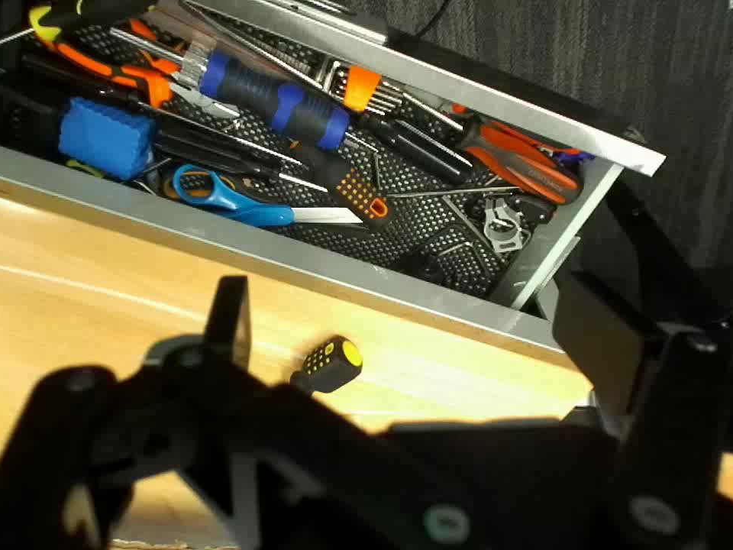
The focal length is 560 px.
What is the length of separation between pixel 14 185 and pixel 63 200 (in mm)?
39

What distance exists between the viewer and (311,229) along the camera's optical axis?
1.826ft

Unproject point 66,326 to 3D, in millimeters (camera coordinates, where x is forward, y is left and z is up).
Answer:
(448, 248, -43)

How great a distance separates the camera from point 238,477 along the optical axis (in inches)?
3.74

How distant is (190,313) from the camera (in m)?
0.425

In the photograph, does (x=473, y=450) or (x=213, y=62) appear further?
(x=213, y=62)

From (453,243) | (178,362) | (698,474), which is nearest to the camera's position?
(698,474)

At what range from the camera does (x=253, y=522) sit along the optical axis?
9.7 cm

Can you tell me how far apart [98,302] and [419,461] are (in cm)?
41.5

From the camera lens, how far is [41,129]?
0.467m

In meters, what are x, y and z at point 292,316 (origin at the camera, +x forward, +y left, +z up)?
(0.421, 0.057, -0.032)

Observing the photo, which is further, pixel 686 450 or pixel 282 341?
pixel 282 341

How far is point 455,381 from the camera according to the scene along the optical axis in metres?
0.446

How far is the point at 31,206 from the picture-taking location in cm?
38.7

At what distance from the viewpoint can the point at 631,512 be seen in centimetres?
7.1

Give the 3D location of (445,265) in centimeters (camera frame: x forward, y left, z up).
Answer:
(58.6, -8.1, 1.0)

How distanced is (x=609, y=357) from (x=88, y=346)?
17.14 inches

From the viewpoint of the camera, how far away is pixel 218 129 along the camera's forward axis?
49.9 centimetres

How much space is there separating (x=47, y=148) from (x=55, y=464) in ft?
1.602

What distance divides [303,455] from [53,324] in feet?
1.460

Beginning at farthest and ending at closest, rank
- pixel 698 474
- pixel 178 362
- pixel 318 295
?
pixel 318 295 > pixel 178 362 > pixel 698 474

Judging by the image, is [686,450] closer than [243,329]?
Yes

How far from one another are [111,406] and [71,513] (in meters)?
0.026
